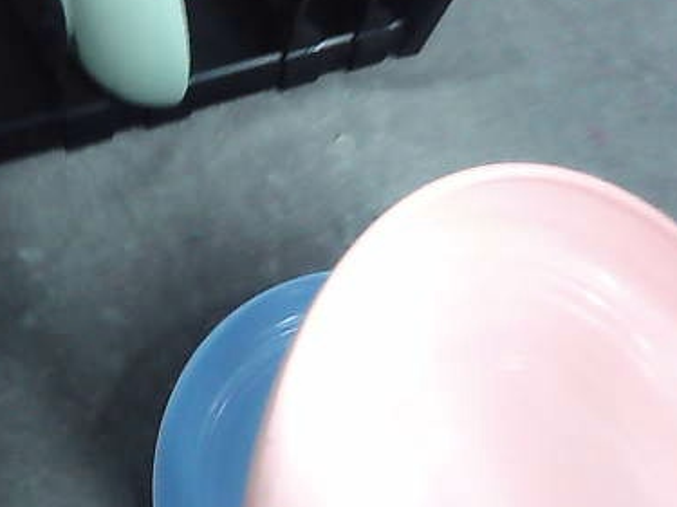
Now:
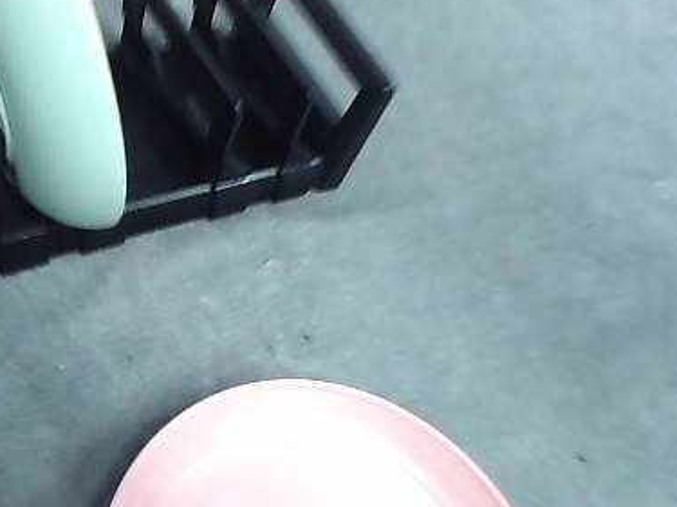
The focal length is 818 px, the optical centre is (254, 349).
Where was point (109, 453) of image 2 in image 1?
[173, 336]
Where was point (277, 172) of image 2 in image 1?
[352, 38]
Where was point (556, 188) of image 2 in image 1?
[662, 53]
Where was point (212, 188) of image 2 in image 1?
[282, 57]
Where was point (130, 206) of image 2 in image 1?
[196, 78]
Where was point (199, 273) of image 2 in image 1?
[267, 150]
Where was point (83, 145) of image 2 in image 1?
[143, 13]
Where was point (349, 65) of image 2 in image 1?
out of view
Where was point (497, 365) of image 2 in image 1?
hidden
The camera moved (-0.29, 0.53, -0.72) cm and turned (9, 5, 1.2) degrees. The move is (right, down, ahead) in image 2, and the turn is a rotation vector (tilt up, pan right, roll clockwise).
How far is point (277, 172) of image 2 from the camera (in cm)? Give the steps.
Match in image 1: (352, 38)
Lens distortion: small
With the camera's turn undone = (352, 38) rotated by (-9, -5, -1.2) degrees = (272, 178)
Shift in y = 178 - 172 = 6 px, too small to triangulate
Depth ≈ 45.2 cm
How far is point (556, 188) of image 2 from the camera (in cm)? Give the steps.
Match in image 1: (662, 53)
Lens distortion: small
With the camera's turn undone = (662, 53) rotated by (-9, -5, -1.2) degrees = (557, 193)
Shift in y = 193 - 188 = 5 px, too small to triangulate
Depth ≈ 56.7 cm
